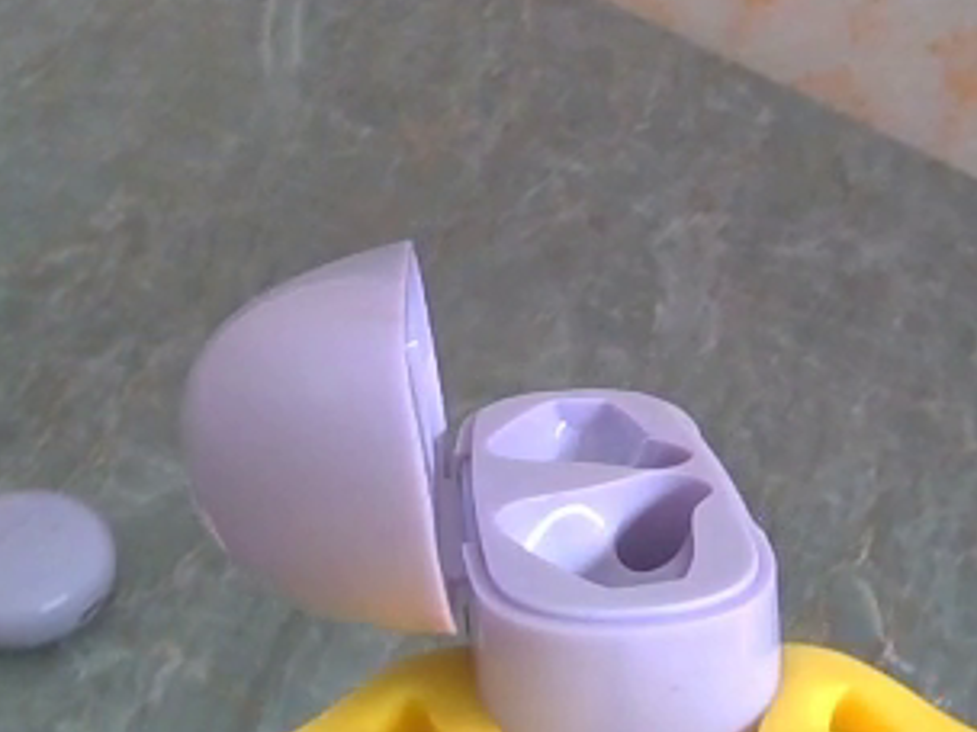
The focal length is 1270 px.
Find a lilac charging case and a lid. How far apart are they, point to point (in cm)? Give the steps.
Lilac charging case: at (570, 528), depth ≈ 8.3 cm
Lid: at (313, 422), depth ≈ 7.6 cm
Offset across the image ≈ 1.7 cm
Depth offset = 8.3 − 7.6 = 0.7 cm
Total distance = √(offset across the image² + depth offset²) = √(1.7² + 0.7²) = 1.8 cm
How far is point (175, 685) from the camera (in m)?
0.362
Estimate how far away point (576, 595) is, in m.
0.076
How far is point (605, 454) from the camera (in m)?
0.098
